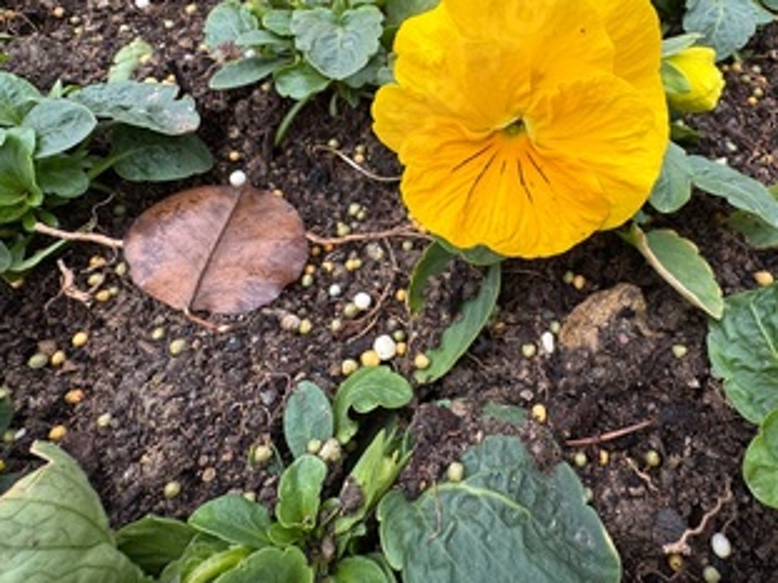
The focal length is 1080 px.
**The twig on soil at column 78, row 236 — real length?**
It's about 0.9 inches long.

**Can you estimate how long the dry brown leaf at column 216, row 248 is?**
That's around 1.8 inches.

